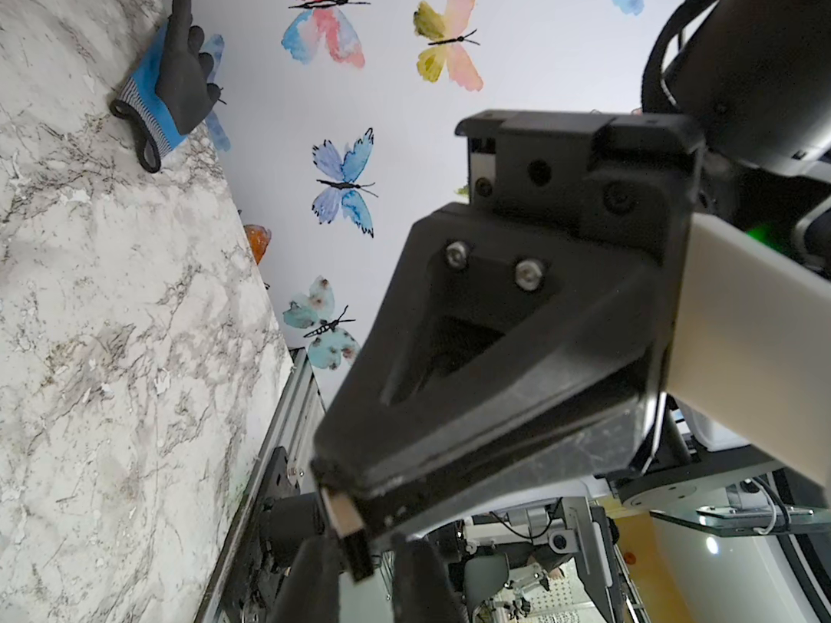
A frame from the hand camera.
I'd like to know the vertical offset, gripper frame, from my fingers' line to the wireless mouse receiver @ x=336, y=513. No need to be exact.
18 mm up

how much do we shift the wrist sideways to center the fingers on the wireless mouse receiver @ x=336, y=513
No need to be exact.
5 mm left

